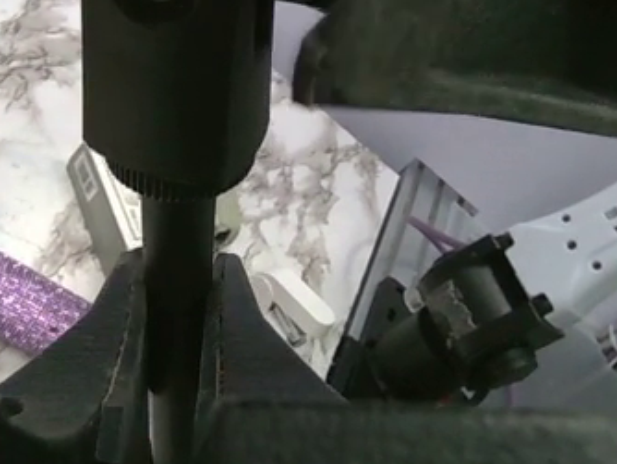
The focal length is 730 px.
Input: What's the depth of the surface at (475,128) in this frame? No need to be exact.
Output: 78 cm
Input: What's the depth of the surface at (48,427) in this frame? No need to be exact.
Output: 6 cm
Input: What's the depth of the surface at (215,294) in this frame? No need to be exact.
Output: 12 cm
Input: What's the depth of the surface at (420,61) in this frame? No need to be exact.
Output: 8 cm
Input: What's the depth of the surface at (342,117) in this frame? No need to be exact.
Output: 79 cm
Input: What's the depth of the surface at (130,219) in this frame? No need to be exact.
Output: 46 cm
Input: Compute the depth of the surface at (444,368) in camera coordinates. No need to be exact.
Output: 52 cm
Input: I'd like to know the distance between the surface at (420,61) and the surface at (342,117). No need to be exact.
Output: 72 cm
